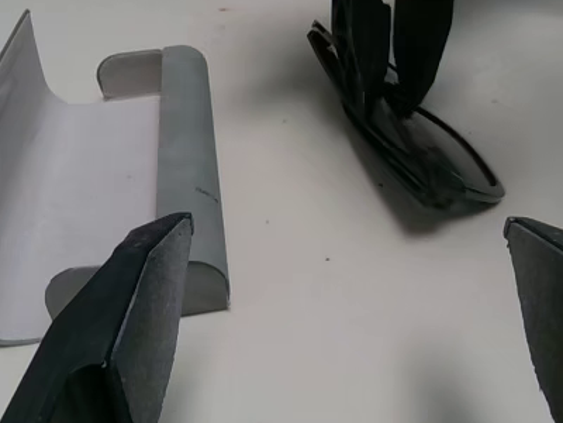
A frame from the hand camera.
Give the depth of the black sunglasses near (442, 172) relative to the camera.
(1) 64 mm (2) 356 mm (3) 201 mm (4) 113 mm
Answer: (3) 201 mm
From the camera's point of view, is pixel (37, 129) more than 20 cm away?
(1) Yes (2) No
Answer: (1) Yes
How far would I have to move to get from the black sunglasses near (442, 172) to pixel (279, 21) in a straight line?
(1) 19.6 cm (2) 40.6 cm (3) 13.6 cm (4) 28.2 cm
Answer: (1) 19.6 cm
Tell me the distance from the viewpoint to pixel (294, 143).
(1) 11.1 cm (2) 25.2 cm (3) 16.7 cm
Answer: (2) 25.2 cm
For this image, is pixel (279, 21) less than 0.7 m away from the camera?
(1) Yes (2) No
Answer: (1) Yes
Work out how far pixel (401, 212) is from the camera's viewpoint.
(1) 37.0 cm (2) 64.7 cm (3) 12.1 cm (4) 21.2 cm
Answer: (4) 21.2 cm
